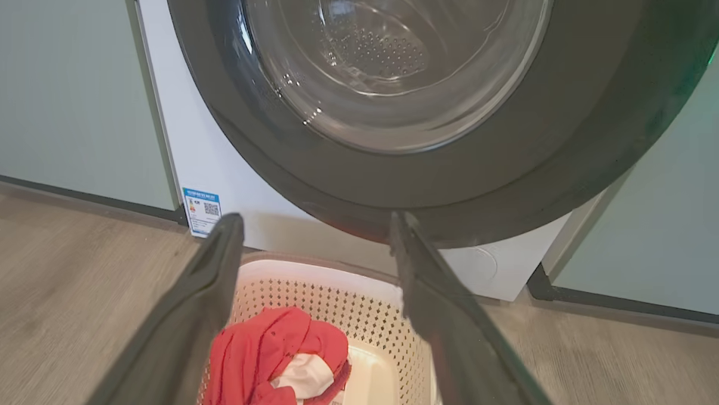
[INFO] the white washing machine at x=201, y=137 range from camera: 53.5 centimeters
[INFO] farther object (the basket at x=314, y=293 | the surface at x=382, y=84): the basket at x=314, y=293
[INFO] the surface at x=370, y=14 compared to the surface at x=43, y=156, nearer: the surface at x=370, y=14
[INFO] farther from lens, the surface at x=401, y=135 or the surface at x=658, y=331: the surface at x=658, y=331
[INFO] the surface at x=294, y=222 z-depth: 62.2 centimeters
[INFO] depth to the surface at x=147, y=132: 55.0 centimeters
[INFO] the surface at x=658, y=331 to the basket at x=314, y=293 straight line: 62.0 centimeters
